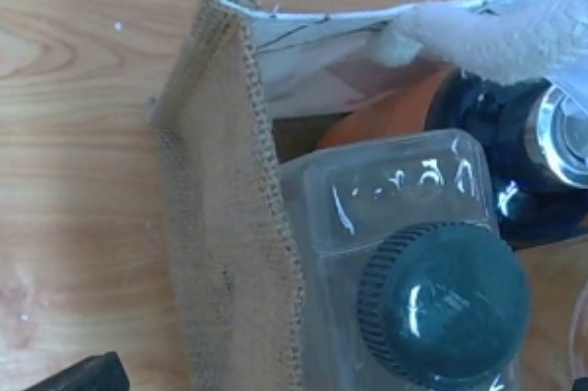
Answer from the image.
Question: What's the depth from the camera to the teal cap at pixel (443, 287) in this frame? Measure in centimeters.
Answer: 15.4 centimeters

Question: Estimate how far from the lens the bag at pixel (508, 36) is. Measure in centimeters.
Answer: 12.2 centimeters

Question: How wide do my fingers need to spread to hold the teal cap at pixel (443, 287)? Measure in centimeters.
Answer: 3.6 centimeters

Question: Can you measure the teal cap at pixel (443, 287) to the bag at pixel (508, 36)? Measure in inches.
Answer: 2.0 inches

